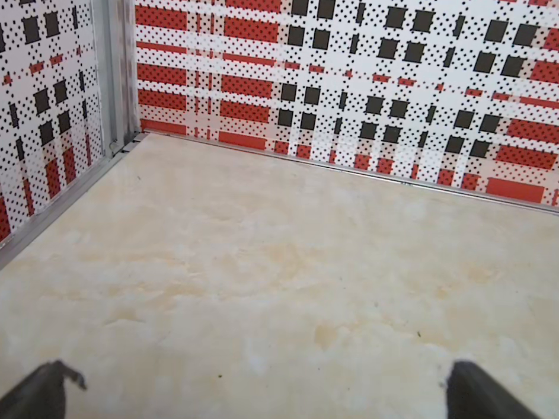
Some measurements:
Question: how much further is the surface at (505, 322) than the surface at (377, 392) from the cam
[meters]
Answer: ~0.062 m

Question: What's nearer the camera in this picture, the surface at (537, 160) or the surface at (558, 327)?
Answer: the surface at (558, 327)

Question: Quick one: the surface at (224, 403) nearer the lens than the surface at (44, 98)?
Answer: yes

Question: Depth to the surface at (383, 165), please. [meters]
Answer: ~0.529 m

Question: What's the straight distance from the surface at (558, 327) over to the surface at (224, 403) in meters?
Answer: ~0.257 m

